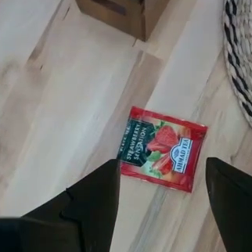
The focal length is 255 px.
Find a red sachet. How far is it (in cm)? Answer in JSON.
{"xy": [160, 147], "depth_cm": 24.2}
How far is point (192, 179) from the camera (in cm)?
23.8
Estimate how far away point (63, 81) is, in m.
0.256
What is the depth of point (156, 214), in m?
0.236
